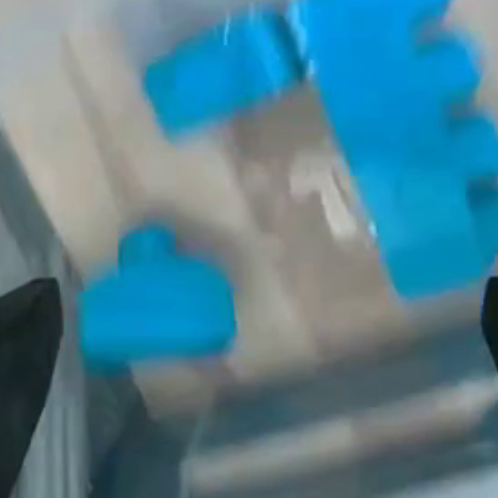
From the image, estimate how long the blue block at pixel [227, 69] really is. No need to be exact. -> I make the blue block at pixel [227, 69] about 6 centimetres.
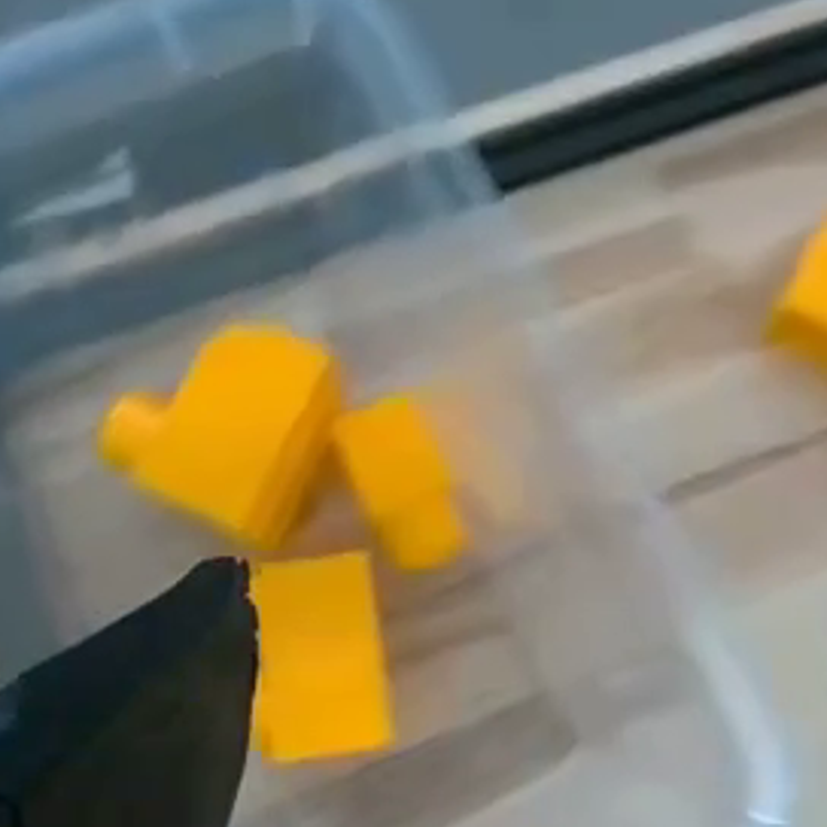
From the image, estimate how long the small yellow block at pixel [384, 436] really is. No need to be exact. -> I make the small yellow block at pixel [384, 436] about 6 centimetres.
